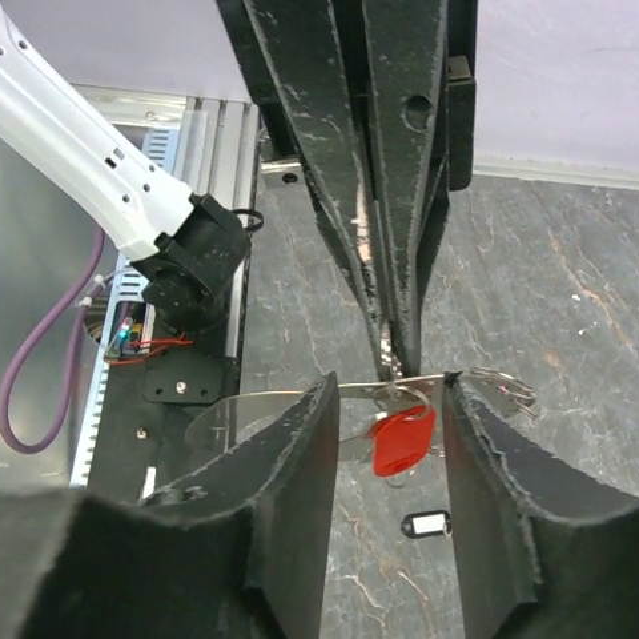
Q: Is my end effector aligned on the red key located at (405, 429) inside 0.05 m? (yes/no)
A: Yes.
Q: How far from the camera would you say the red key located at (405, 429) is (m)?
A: 0.18 m.
